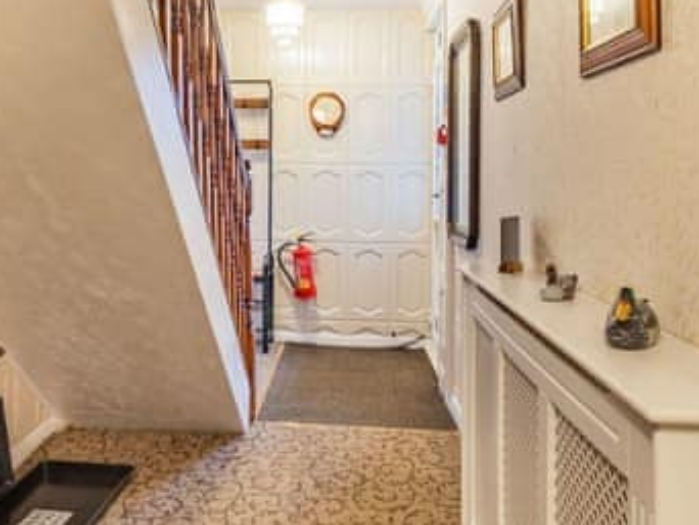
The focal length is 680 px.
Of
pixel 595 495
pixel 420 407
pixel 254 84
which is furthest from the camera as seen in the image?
pixel 254 84

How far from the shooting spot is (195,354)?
9.15 feet

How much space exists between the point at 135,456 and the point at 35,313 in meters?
0.91

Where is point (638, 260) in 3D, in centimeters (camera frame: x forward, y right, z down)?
(157, 60, -1)

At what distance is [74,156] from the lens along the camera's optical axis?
1862 millimetres

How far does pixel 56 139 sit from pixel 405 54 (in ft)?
12.5

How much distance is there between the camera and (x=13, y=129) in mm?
1786

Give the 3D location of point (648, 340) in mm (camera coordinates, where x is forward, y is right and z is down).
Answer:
(1341, 525, 129)

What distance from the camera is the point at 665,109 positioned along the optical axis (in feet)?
4.63

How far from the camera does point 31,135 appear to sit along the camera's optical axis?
180 cm

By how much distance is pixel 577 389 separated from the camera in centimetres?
128

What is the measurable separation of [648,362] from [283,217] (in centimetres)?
425

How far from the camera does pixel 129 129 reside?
1761mm

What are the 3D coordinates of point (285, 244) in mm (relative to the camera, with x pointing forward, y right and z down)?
(5317, -509, -152)

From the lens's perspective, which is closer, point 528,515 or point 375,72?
point 528,515

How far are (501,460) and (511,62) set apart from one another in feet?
4.45

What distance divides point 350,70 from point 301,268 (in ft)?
5.13

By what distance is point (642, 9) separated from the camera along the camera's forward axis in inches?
56.5

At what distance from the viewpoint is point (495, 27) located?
8.94ft

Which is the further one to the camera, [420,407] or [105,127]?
[420,407]

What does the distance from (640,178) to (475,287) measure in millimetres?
747

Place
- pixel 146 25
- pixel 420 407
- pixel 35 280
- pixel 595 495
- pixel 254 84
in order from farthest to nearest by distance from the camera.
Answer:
pixel 254 84 > pixel 420 407 > pixel 35 280 > pixel 146 25 > pixel 595 495

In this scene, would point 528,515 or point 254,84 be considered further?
point 254,84
